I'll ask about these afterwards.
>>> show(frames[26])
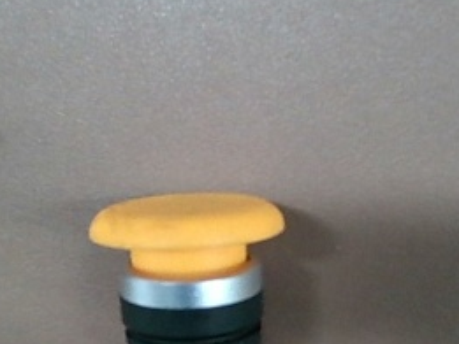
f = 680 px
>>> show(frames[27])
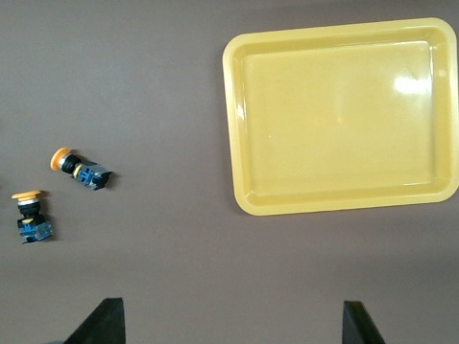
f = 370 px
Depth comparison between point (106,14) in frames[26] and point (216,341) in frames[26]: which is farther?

I think point (106,14) in frames[26].

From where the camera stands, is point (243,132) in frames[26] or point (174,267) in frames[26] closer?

Point (174,267) in frames[26] is closest.

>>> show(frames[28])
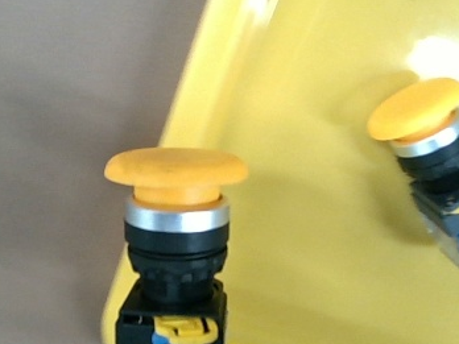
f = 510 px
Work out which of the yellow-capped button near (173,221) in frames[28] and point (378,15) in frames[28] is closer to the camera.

That would be the yellow-capped button near (173,221) in frames[28].

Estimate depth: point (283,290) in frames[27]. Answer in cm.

58.6 cm from the camera.

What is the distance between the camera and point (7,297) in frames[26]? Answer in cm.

Its depth is about 16.4 cm.

